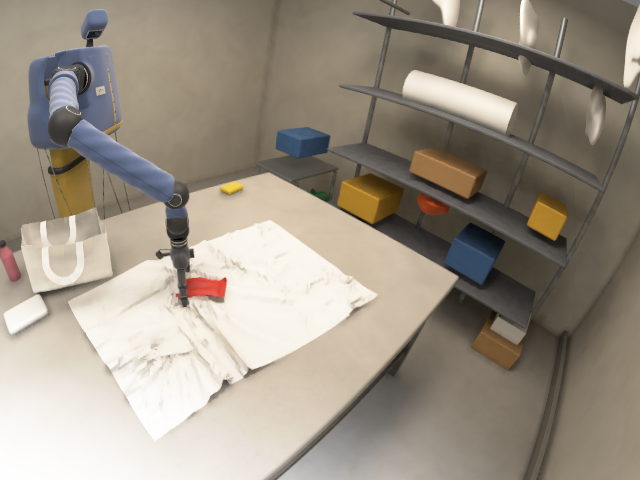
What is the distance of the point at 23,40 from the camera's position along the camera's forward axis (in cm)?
148.5

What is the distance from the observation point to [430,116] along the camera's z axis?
2585mm

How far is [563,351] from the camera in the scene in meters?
2.041

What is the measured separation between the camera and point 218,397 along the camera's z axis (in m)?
0.801

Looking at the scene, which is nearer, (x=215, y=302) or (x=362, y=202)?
(x=215, y=302)

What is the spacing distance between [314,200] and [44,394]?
164.2 centimetres

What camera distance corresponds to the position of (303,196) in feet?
6.347

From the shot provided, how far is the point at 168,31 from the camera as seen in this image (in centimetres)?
248.3

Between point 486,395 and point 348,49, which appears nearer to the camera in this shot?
point 486,395

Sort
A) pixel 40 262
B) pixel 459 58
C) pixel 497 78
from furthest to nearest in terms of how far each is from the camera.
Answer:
pixel 459 58 → pixel 497 78 → pixel 40 262

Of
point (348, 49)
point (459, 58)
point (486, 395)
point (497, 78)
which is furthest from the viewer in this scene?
point (348, 49)

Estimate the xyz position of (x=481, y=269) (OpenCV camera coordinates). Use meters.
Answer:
(1.069, 0.195, 1.974)

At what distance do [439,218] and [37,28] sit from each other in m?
3.952

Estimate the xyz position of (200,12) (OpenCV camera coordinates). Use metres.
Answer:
(-1.216, -2.314, 2.602)

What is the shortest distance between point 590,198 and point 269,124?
3582 millimetres

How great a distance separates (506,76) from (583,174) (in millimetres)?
1093

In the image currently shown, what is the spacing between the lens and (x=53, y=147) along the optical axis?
1.171m

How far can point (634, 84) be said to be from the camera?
135.1 cm

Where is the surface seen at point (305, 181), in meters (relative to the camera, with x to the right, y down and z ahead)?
(-0.172, -0.695, 3.834)

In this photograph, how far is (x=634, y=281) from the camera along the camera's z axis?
1.423 m

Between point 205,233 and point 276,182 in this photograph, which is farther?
point 276,182

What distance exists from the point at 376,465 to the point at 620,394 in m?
1.304

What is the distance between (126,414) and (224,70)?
3509 millimetres
